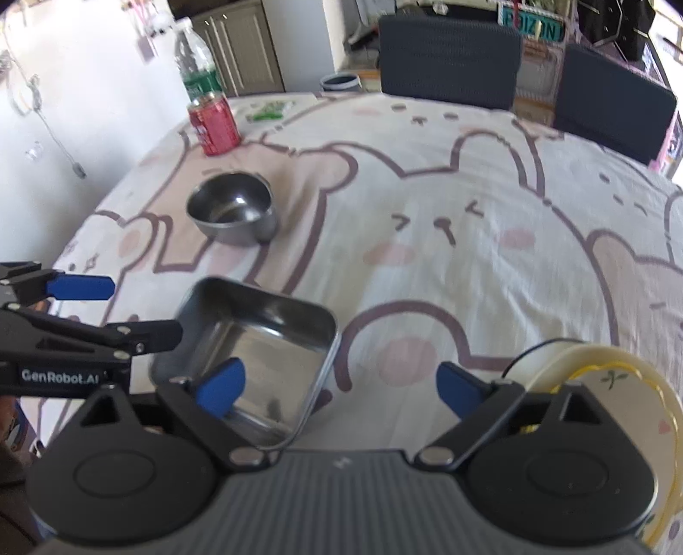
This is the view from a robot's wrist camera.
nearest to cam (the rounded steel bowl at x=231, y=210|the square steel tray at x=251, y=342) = square steel tray
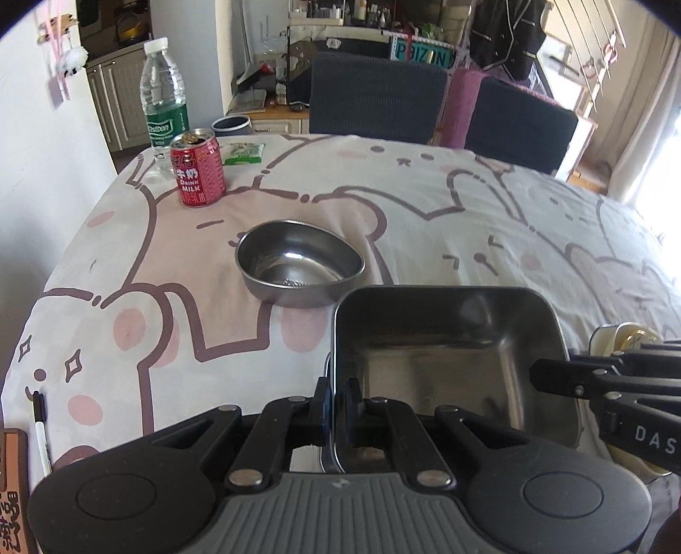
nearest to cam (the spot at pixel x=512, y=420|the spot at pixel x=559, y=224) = spot at pixel x=512, y=420
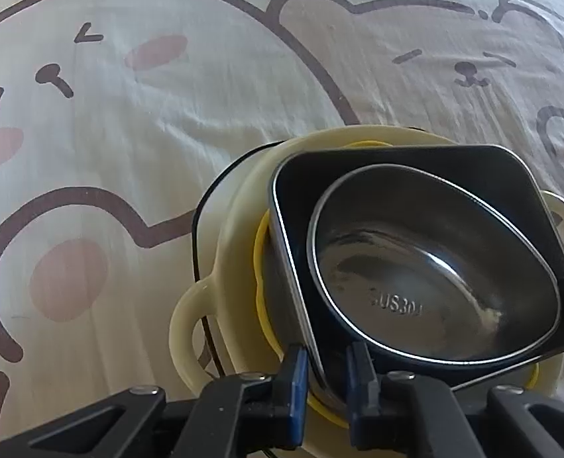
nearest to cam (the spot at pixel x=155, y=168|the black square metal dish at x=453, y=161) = black square metal dish at x=453, y=161
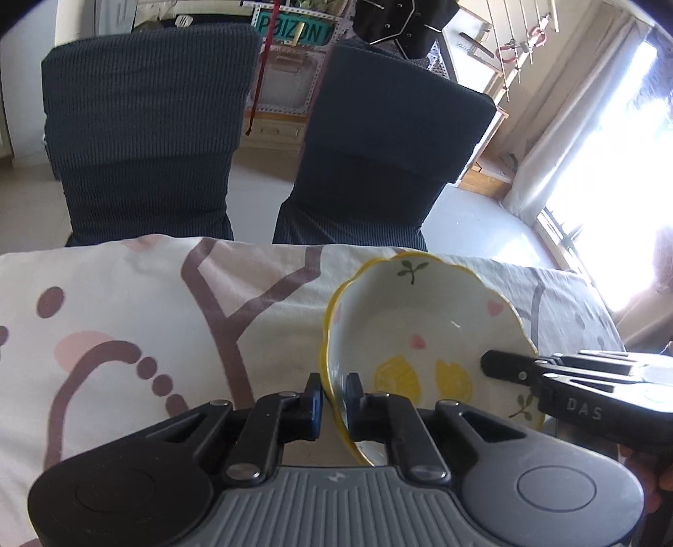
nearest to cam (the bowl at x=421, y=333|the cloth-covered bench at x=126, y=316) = cloth-covered bench
